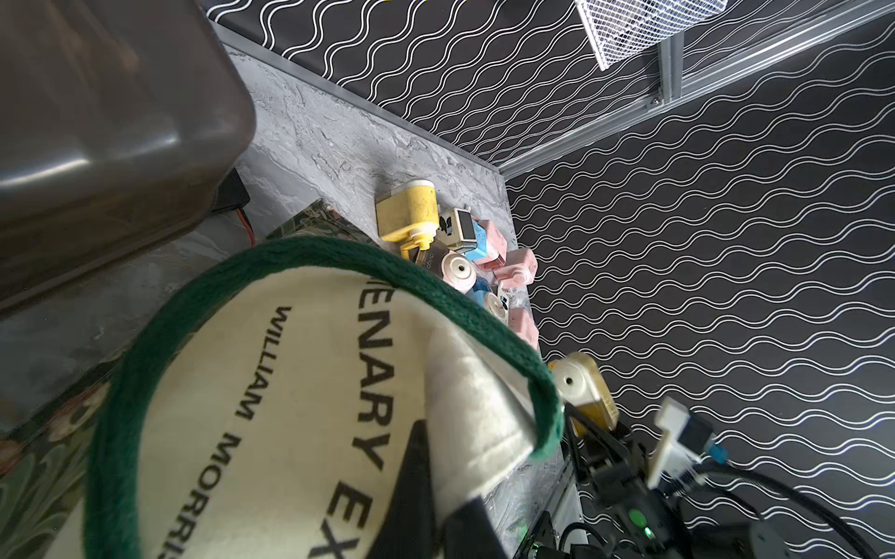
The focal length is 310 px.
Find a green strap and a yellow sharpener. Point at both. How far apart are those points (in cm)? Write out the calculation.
Green strap: pixel (110, 507), depth ≈ 9.4 cm
Yellow sharpener: pixel (408, 210), depth ≈ 41.0 cm
Difference in the image plane ≈ 15.0 cm
Depth difference = 41.0 - 9.4 = 31.6 cm
Total distance = √(difference in the image plane² + depth difference²) = √(15.0² + 31.6²) = 35.0 cm
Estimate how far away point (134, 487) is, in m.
0.098
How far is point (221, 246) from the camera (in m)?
0.278
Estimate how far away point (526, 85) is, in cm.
57.6
